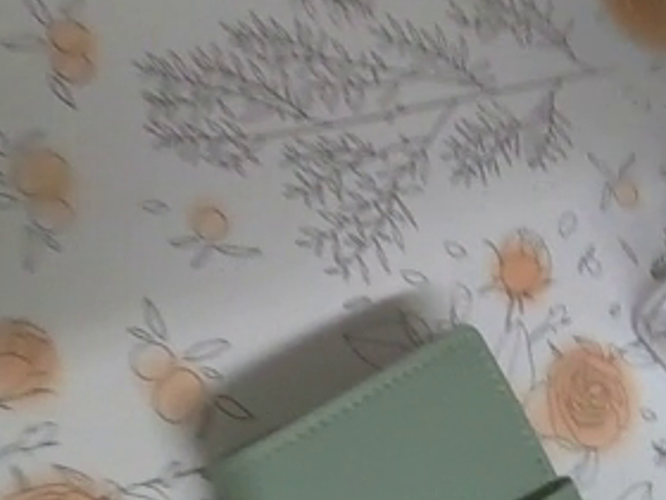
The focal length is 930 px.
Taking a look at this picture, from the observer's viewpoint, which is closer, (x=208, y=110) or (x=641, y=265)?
(x=208, y=110)

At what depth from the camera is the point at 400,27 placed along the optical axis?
0.880 feet

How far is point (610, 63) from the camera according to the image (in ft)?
0.982

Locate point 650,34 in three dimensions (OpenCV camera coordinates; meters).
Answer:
(0.103, -0.071, 0.310)

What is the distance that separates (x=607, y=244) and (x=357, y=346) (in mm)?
89

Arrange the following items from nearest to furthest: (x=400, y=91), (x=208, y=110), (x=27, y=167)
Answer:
(x=27, y=167)
(x=208, y=110)
(x=400, y=91)

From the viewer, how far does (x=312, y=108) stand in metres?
0.249

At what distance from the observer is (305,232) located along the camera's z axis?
239 millimetres

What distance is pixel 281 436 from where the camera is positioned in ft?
0.651

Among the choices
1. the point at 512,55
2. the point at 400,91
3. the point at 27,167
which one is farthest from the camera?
the point at 512,55

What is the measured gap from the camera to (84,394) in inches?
8.10

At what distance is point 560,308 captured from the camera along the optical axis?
0.875ft

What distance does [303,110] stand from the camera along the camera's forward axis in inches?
9.73

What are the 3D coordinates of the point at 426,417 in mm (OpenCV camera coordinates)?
(21, 38, 218)

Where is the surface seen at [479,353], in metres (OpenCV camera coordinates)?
(0.035, 0.024, 0.230)

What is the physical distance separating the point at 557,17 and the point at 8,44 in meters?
0.170

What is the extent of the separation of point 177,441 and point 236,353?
2.5 cm

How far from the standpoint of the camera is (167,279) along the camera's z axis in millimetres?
220

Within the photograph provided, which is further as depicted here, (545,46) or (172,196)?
(545,46)

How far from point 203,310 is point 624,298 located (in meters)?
0.127

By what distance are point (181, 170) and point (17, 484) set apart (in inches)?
3.26

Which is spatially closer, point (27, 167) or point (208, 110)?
point (27, 167)

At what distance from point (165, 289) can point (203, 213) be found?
0.022m
